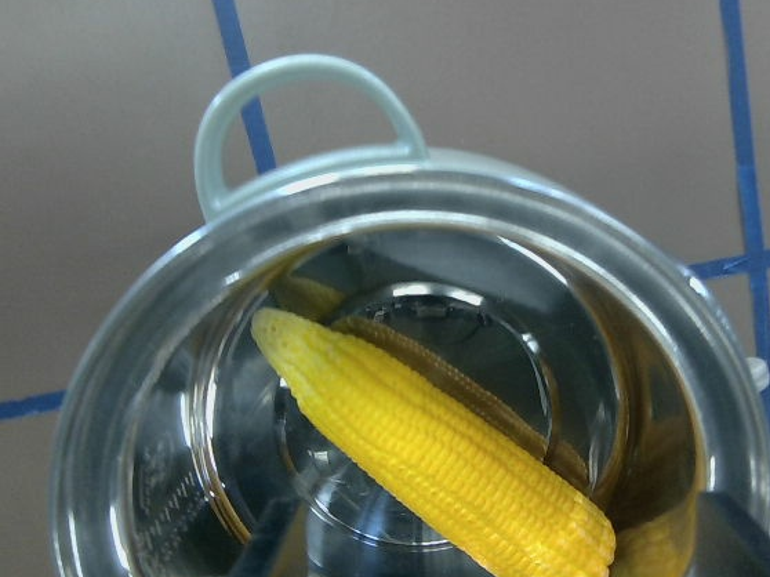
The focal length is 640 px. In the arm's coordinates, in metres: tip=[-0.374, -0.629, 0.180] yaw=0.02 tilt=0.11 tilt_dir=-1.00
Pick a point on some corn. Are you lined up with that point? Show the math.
Corn: at (449, 465)
Spot straight below the gripper: (454, 342)
Offset right in the picture ~ -0.007 m
Offset up in the picture ~ -0.032 m
Picture right, in the arm's axes = (cos(yaw), sin(yaw)) = (cos(0.02), sin(0.02)) = (1.000, 0.020)
Picture up, in the arm's axes = (-sin(yaw), cos(yaw)) = (-0.020, 1.000)
Move = offset right * picture right + offset up * picture up = -0.007 * (1.000, 0.020) + (-0.032) * (-0.020, 1.000) = (-0.006, -0.032) m
Target = tip + move = (-0.374, -0.629) + (-0.006, -0.032) = (-0.380, -0.661) m
Length of the move = sqrt((-0.006)**2 + (-0.032)**2) = 0.033 m
Lined up (within 0.02 m)? 0.033 >= 0.02, so no
